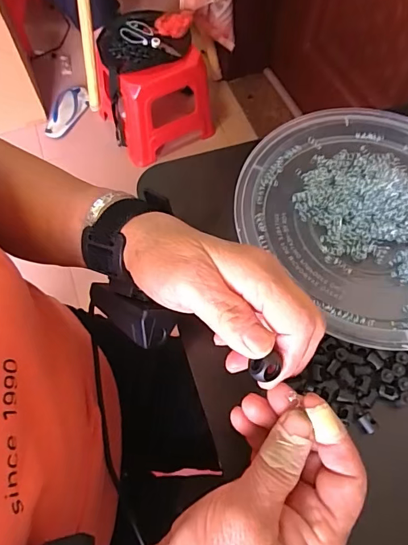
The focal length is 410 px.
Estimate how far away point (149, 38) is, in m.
1.161
